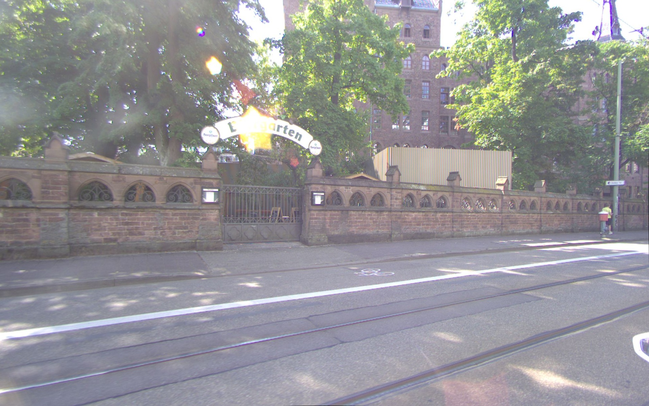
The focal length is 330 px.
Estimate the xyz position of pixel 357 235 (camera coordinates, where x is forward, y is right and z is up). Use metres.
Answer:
(12.26, 1.11, -1.08)

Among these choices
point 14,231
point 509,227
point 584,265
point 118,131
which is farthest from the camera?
point 509,227

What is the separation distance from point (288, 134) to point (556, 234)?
14.8 m

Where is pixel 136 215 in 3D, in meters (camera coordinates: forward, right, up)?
(8.75, -5.02, -0.24)

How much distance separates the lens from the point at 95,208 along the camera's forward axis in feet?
27.3

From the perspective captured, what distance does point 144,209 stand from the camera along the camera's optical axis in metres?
8.85

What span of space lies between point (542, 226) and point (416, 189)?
9593mm

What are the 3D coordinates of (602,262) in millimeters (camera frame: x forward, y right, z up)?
(9123, 7544, -1487)

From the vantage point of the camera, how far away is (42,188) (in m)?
7.75

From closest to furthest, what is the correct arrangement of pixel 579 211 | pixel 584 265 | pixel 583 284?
pixel 583 284, pixel 584 265, pixel 579 211

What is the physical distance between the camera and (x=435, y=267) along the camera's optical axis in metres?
8.14

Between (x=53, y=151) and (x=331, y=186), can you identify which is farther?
(x=331, y=186)

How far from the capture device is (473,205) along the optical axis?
17.9 metres

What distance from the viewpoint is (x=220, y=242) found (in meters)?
10.0

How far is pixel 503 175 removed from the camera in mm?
16554

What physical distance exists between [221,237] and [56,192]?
167 inches

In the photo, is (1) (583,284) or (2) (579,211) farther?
(2) (579,211)

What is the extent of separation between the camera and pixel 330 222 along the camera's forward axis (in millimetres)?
11747

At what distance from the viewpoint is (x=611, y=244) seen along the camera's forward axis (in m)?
14.2

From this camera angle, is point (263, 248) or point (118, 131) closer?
point (263, 248)

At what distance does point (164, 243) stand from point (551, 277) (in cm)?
948

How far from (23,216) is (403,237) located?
38.3ft

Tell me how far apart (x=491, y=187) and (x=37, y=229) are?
678 inches
